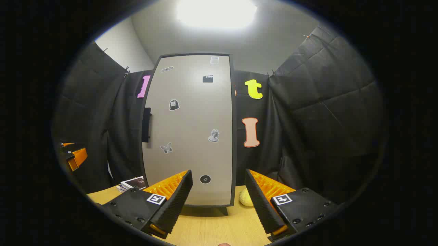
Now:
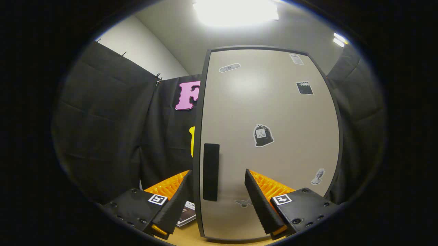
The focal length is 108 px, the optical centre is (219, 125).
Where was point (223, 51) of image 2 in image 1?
[168, 57]
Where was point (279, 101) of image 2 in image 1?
[186, 87]
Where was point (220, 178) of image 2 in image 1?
[152, 128]
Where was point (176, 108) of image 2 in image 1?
[138, 96]
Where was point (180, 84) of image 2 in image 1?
[144, 77]
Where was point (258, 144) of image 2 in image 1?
[170, 109]
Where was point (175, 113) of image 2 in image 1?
[136, 101]
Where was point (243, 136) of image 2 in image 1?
[164, 105]
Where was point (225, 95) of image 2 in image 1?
[160, 85]
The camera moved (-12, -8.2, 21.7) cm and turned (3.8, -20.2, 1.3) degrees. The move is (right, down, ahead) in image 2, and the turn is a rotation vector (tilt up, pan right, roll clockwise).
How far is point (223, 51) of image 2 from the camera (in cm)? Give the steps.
In image 1: (168, 57)
Lens distortion: too large to triangulate
Estimated depth ≈ 28.5 cm
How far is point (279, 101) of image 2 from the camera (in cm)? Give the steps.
In image 1: (186, 87)
Lens distortion: too large to triangulate
Estimated depth ≈ 21.0 cm
